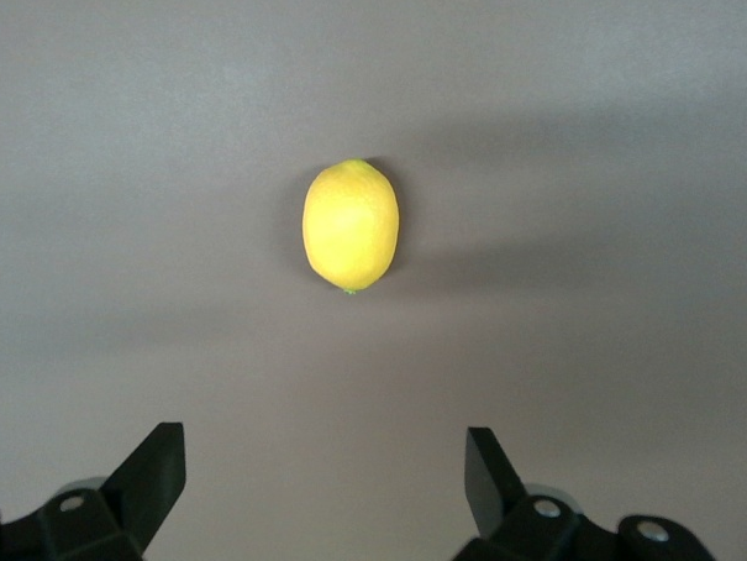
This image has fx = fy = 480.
(1) Is the lemon beyond where the jaws end up after a 0.082 m advance along their pointing direction? Yes or no?
Solution: Yes.
(2) teleop check: sideways distance from claw to the lemon? Use a full sentence.
Solution: The off-center distance of the lemon from the gripper centerline is 0.007 m right.
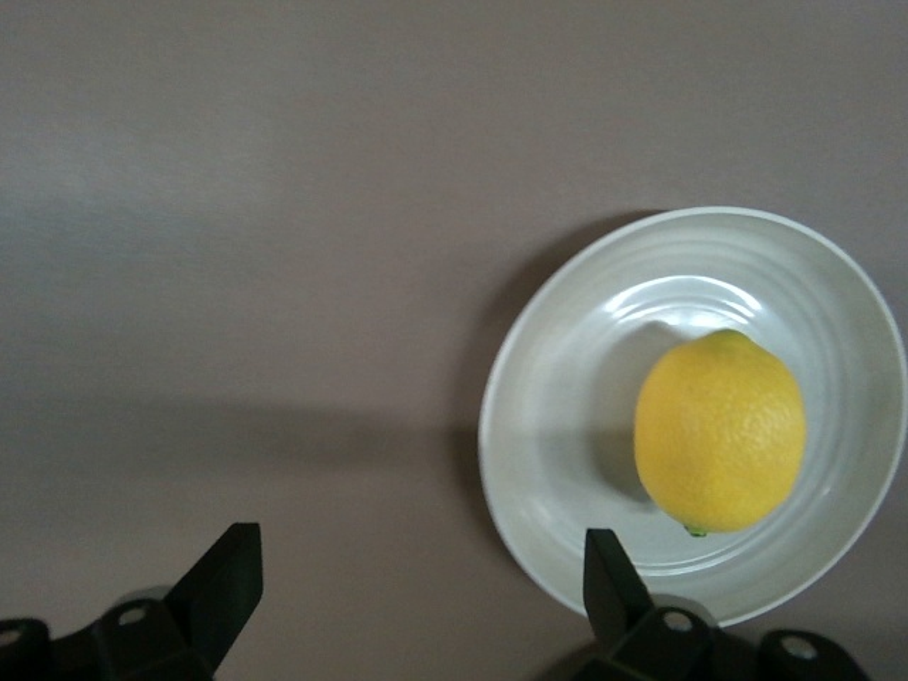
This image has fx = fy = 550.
(3) teleop check: sideways distance from claw to the lemon? Use a full sentence.
Solution: The off-center distance of the lemon from the gripper centerline is 0.098 m right.
